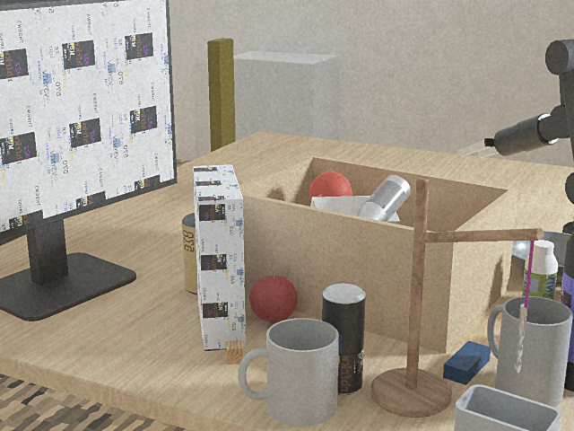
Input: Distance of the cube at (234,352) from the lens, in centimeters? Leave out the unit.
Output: 110.6
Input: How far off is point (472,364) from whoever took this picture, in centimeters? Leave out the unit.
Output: 107.1
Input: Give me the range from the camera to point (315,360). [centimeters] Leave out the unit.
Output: 94.7
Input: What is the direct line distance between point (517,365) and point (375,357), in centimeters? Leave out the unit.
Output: 27.3
